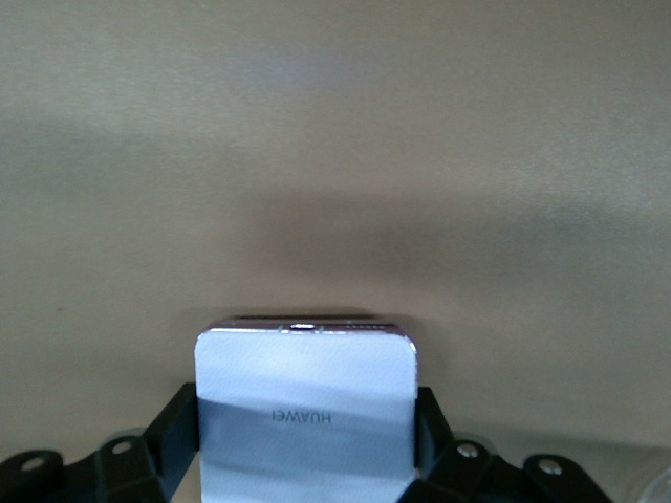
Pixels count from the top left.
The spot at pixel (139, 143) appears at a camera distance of 142 millimetres.
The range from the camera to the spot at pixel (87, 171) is 145 millimetres.
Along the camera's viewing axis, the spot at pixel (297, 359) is 136 millimetres out.
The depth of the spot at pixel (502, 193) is 143 millimetres.
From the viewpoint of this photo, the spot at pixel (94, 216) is 147 millimetres away.
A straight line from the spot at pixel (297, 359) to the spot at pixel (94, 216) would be 91 millimetres long.
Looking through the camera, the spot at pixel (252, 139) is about 142 millimetres away.
